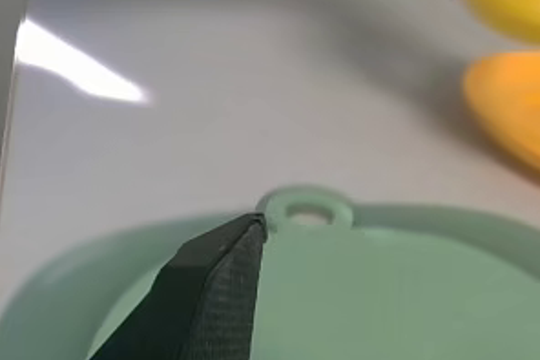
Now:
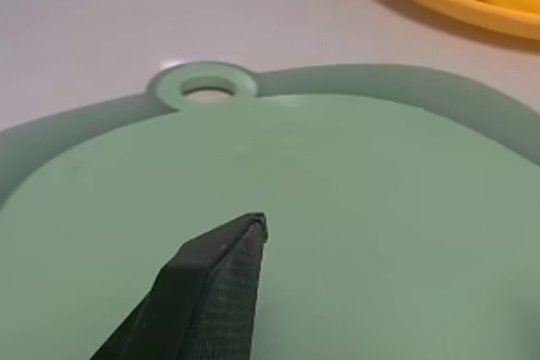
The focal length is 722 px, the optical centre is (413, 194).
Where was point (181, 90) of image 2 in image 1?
[286, 211]
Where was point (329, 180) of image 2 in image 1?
[406, 317]
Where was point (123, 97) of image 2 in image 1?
[235, 211]
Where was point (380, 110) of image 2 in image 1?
[463, 255]
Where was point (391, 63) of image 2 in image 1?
[479, 208]
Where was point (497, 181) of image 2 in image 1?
out of view
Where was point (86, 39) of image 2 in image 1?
[212, 152]
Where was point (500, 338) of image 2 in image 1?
out of view
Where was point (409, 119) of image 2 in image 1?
[489, 267]
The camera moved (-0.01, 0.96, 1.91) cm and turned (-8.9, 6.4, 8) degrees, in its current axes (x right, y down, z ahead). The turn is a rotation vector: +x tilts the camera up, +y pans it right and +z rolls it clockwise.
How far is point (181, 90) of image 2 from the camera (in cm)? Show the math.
In image 1: (286, 211)
Lens distortion: small
With the camera's turn undone = (286, 211) rotated by (8.9, -6.4, -8) degrees = (196, 121)
Disparity in y = 121 - 90 = 31 px
Pixels from centre = 121 - 194 = -73 px
Depth = (focal length * move down - pixels from centre * move ahead) / disparity = (722 * 0.96 - (-73) * 1.91) / 31 = (693.12 - (-139.43)) / 31 = 832.55 / 31 = 26.9 cm
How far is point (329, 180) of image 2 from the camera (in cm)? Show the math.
In image 1: (406, 317)
Lens distortion: small
With the camera's turn undone = (406, 317) rotated by (8.9, -6.4, -8) degrees = (335, 210)
Disparity in y = 210 - 180 = 30 px
Pixels from centre = 210 - 194 = 16 px
Depth = (focal length * move down - pixels from centre * move ahead) / disparity = (722 * 0.96 - 16 * 1.91) / 30 = (693.12 - 30.56) / 30 = 662.56 / 30 = 22.1 cm
